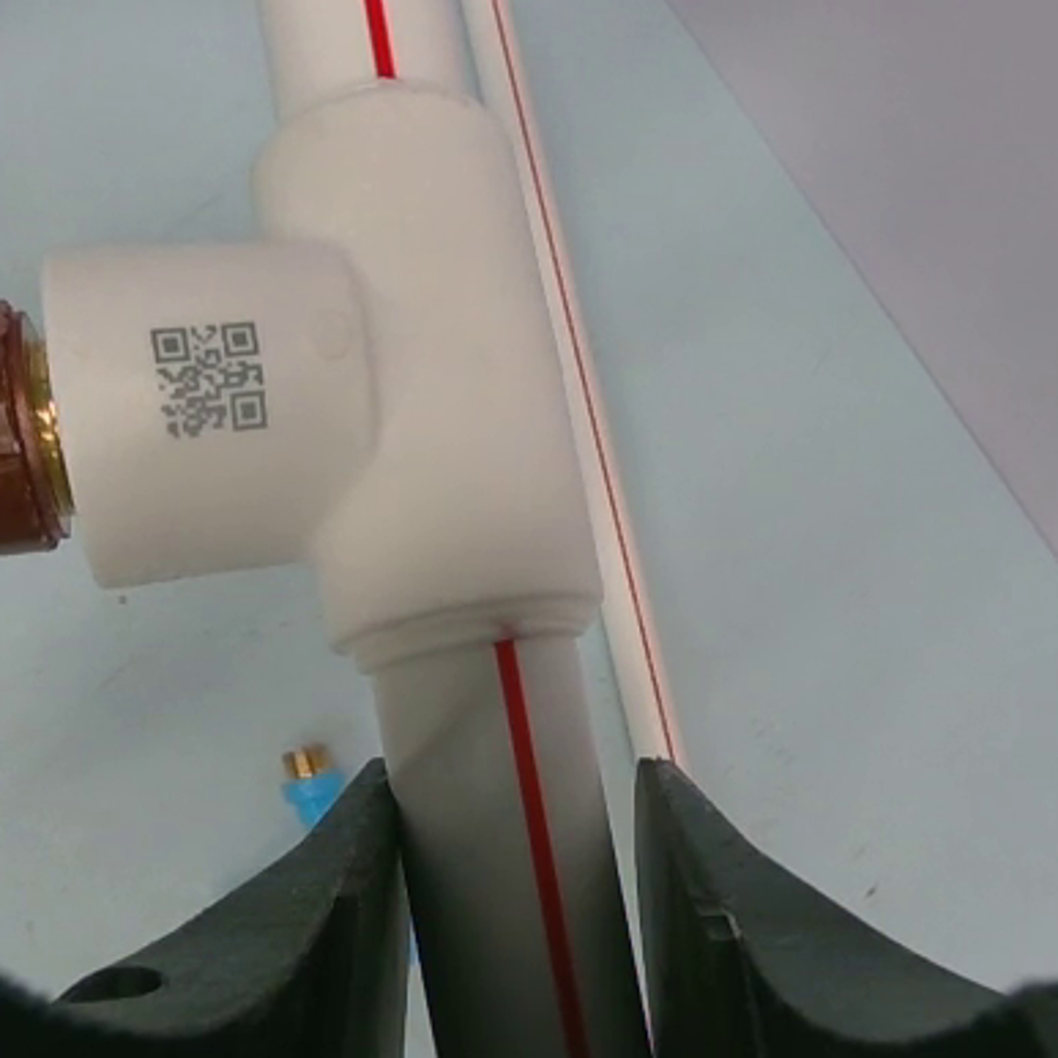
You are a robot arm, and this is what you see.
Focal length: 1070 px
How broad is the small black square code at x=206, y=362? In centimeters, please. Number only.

1.1

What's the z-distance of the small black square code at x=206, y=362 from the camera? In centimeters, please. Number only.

11.4

